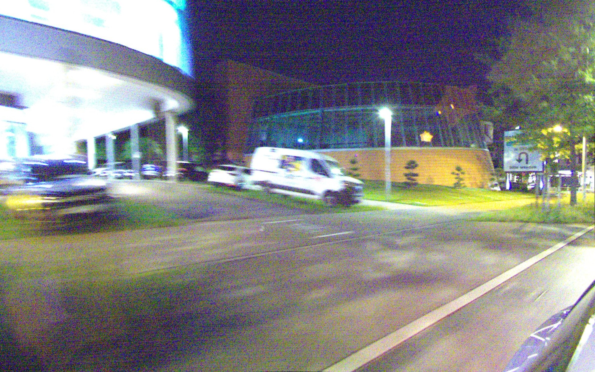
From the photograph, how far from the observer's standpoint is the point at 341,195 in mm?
13180

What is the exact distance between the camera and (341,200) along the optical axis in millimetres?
13053

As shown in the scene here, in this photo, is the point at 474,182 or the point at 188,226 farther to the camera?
the point at 474,182

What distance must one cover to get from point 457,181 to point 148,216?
2772 cm

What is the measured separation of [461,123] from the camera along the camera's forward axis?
39.2m

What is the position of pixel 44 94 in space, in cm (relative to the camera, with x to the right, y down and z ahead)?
(-1224, -415, 1511)

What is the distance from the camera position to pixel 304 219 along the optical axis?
31.4 ft

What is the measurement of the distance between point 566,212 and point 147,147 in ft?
102

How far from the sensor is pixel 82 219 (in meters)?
6.64

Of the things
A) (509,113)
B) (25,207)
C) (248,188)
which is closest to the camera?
(25,207)

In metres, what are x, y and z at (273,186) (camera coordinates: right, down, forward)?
(-0.96, 0.20, 15.04)

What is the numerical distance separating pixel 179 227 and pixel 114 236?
156 centimetres

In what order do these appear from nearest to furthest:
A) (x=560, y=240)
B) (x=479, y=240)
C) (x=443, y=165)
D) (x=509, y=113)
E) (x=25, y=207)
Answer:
(x=25, y=207) < (x=479, y=240) < (x=560, y=240) < (x=509, y=113) < (x=443, y=165)

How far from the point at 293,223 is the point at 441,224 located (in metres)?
4.66

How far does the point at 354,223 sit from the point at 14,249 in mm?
7578

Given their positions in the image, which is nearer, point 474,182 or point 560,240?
point 560,240

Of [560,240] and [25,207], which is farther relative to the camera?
[560,240]

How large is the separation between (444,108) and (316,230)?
32.6 meters

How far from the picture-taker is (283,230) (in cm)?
768

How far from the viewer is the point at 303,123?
42.3m

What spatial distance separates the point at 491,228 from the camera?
923 centimetres

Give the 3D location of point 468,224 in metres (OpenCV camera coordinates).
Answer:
(5.57, 1.28, 9.83)

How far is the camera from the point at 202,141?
35961 mm
